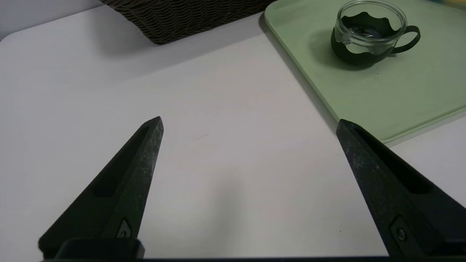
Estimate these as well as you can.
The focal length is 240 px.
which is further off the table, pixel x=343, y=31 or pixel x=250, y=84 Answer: pixel x=343, y=31
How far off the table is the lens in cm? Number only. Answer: 23.9
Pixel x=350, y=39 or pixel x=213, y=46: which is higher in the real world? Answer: pixel x=350, y=39
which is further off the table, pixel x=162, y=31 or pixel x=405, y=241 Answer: pixel x=405, y=241
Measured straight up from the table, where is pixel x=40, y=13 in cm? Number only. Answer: 1.7
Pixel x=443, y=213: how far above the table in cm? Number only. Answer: 16.4
